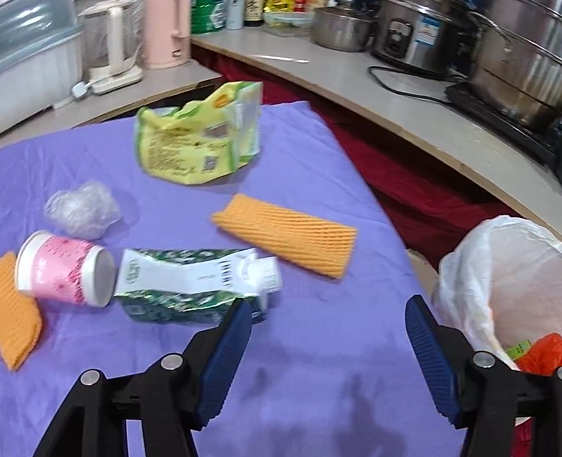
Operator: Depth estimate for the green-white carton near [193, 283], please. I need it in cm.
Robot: Seen from the camera, the green-white carton near [193, 283] lies at a depth of 22.8cm.
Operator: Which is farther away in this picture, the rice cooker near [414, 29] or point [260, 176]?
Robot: Between the rice cooker near [414, 29] and point [260, 176], the object deeper in the scene is the rice cooker near [414, 29].
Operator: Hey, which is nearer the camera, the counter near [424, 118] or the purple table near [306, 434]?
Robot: Of the counter near [424, 118] and the purple table near [306, 434], the camera is closer to the purple table.
